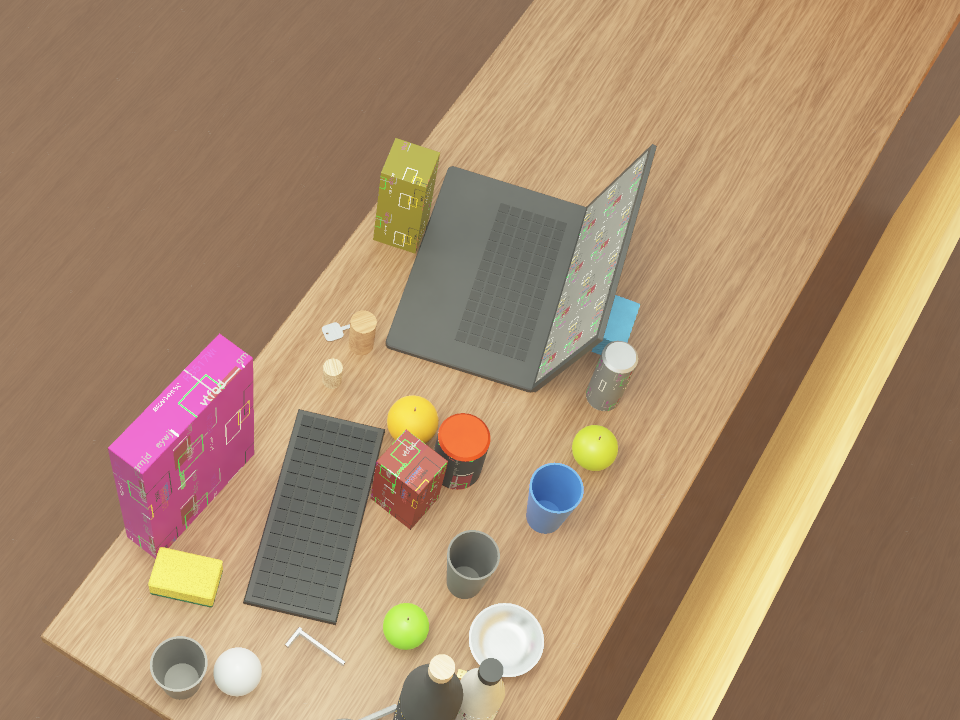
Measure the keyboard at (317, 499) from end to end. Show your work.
Actual size ~ 29.7 cm
Opposite edges: (289, 614), (338, 419)
Apparent size = sqrt((338 - 289)**2 + (614 - 419)**2) = 201 px
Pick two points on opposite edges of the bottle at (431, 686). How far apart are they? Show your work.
Actual size ~ 7.1 cm
Opposite edges: (403, 686), (461, 686)
Apparent size = 461 - 403 = 58 px
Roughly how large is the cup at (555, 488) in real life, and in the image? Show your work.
Actual size ~ 9.9 cm
Opposite edges: (528, 521), (572, 469)
Apparent size = sqrt((572 - 528)**2 + (521 - 469)**2) = 68 px
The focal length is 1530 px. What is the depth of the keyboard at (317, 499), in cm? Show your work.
Depth = focal length * actual size / apparent size = 1530 * 29.7 / 201 = 226.1 cm
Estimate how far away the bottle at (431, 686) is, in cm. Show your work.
Depth = focal length * actual size / apparent size = 1530 * 7.1 / 58 = 187.3 cm
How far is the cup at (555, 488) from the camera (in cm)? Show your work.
Depth = focal length * actual size / apparent size = 1530 * 9.9 / 68 = 222.8 cm
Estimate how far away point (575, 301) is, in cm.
227.7
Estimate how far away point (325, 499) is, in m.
2.158
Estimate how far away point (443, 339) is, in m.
2.307
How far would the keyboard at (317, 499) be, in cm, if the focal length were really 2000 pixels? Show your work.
Depth = focal length * actual size / apparent size = 2000 * 29.7 / 201 = 295.5 cm
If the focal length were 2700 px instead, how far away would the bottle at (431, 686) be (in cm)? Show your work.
Depth = focal length * actual size / apparent size = 2700 * 7.1 / 58 = 330.5 cm
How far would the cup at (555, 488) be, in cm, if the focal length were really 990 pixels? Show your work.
Depth = focal length * actual size / apparent size = 990 * 9.9 / 68 = 144.1 cm
